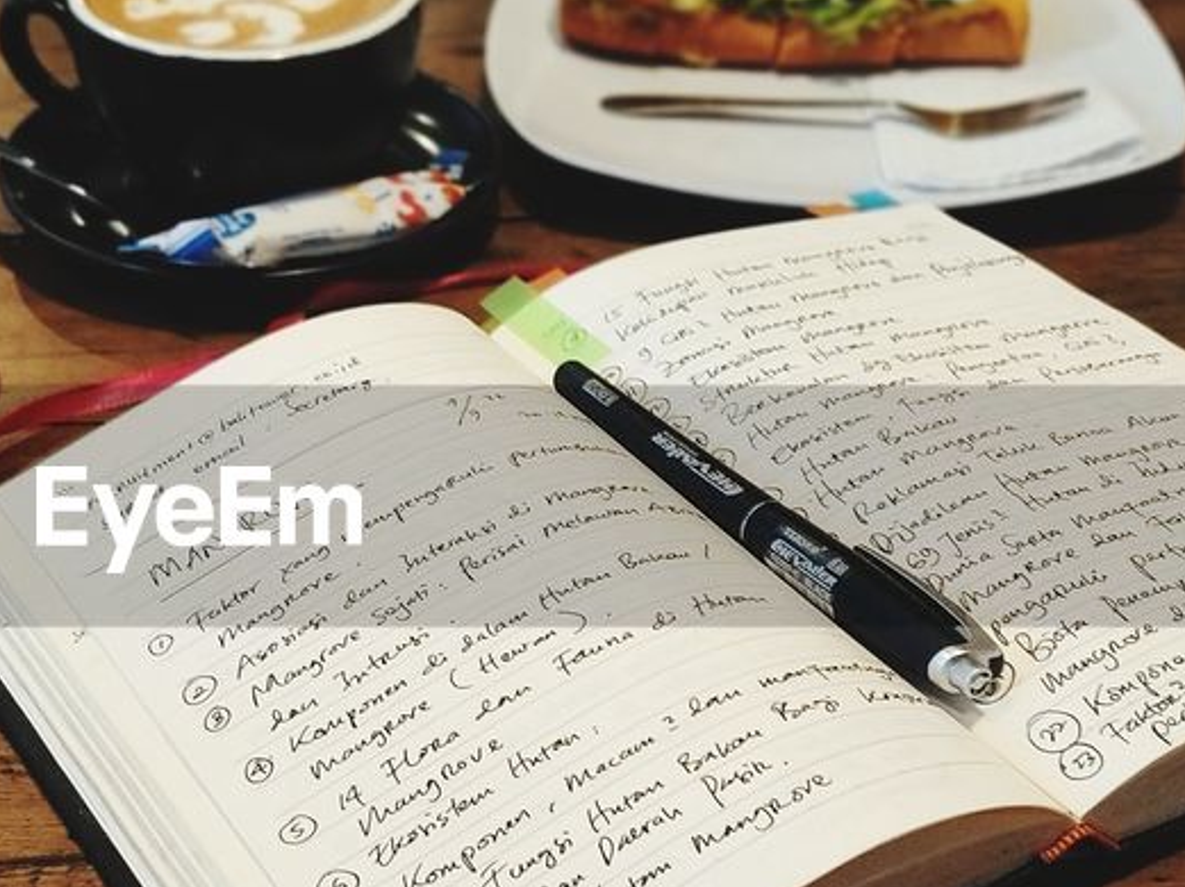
Straight-line distance, the white oval plate at (851, 158) to the lined notebook page at (446, 710): 10 inches.
The camera's distance to the black saucer at (212, 285) is greater than its distance to the lined notebook page at (446, 710) by 6 inches.
Comparing the white oval plate at (851, 158) with the open notebook at (642, 678), the object at greater depth is the white oval plate.
